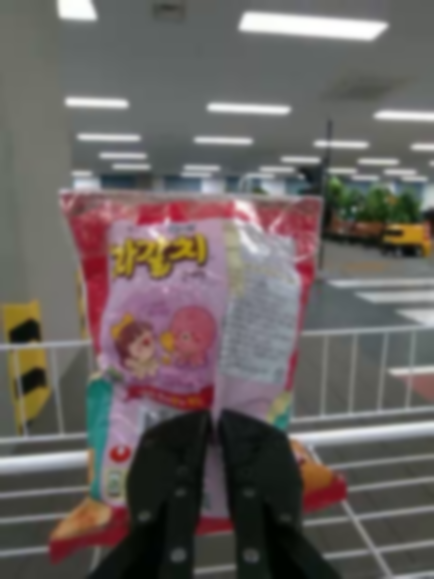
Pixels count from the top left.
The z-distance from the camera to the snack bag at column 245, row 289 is 207 millimetres.
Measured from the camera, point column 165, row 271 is 208 millimetres away.
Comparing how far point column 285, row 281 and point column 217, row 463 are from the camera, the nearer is point column 217, row 463.
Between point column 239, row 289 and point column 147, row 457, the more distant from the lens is point column 239, row 289.
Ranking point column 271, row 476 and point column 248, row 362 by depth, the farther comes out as point column 248, row 362.
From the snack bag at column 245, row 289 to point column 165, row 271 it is 48 millimetres.
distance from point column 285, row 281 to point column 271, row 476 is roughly 120 millimetres
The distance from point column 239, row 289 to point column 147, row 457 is 100 millimetres.
